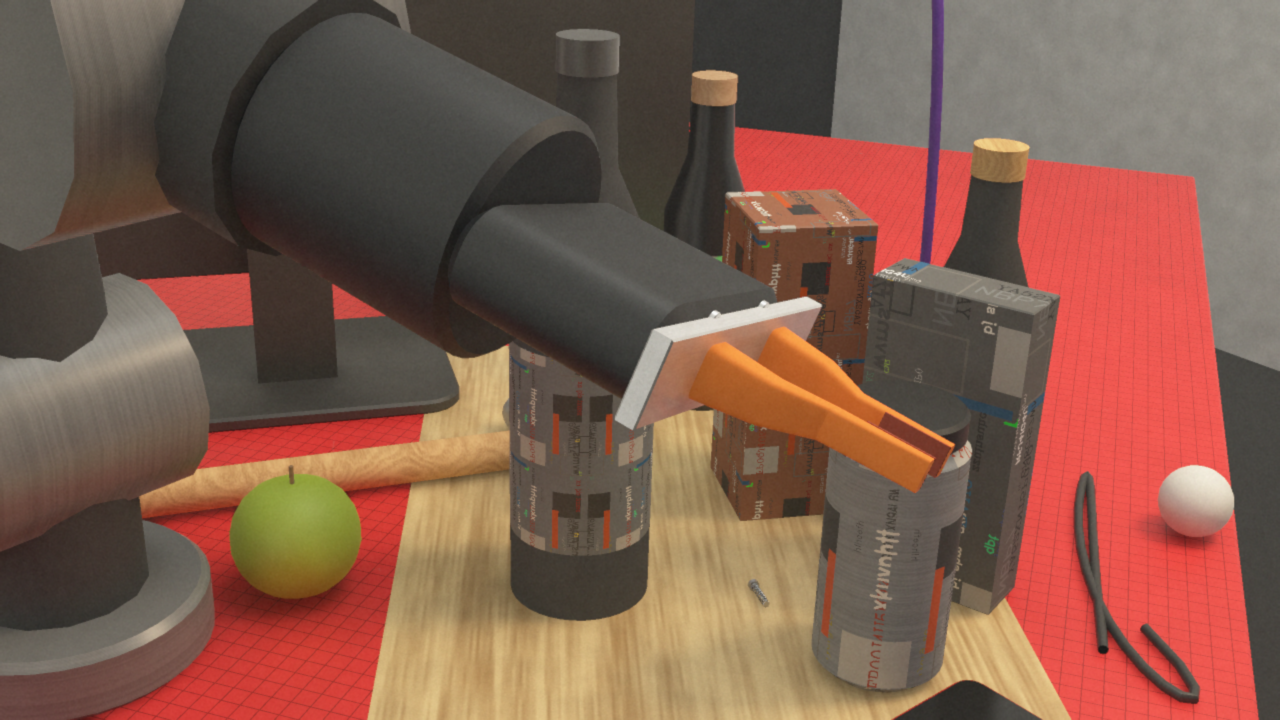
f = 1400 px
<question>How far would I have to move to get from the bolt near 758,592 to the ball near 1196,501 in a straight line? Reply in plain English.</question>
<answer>About 10.7 inches apart.</answer>
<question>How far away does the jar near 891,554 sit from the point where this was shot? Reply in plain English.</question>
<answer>The depth is 25.9 inches.</answer>
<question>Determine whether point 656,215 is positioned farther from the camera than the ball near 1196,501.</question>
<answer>Yes.</answer>
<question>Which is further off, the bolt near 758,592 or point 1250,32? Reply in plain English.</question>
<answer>Point 1250,32 lies farther out.</answer>
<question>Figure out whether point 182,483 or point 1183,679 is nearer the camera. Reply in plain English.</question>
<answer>Point 1183,679 is in front.</answer>
